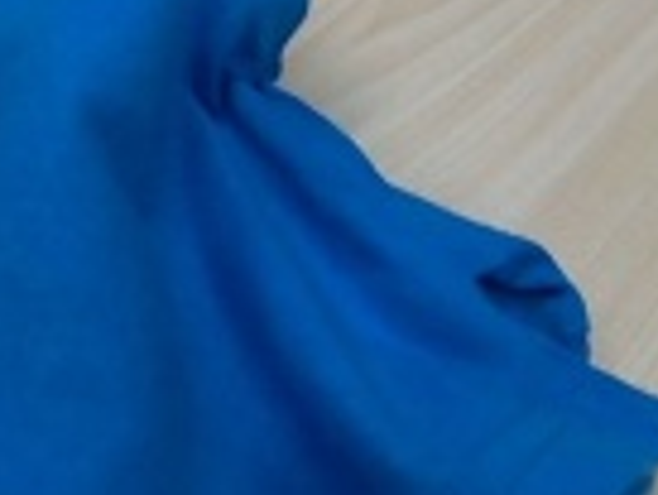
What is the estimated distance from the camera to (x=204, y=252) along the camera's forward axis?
18.1 cm

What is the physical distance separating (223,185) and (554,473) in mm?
77

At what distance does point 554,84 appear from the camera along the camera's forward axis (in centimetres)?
26.4

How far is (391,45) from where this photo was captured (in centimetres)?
26.6

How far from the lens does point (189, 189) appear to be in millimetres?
187

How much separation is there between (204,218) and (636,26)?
0.506ft

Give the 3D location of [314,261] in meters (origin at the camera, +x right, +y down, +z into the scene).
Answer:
(-0.003, 0.002, 0.184)

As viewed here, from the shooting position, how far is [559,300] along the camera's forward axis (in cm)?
19.5

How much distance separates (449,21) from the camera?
0.274m

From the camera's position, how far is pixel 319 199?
190 millimetres

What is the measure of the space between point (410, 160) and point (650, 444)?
9.5 centimetres

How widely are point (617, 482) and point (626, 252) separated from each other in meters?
0.098

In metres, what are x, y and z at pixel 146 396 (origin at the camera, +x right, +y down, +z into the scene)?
(-0.024, 0.020, 0.137)

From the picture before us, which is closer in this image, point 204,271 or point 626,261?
point 204,271

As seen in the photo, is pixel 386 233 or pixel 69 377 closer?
pixel 69 377

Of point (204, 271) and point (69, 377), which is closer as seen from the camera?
point (69, 377)

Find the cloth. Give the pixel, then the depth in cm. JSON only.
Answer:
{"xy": [199, 353], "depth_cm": 16.9}

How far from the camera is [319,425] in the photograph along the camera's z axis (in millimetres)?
160
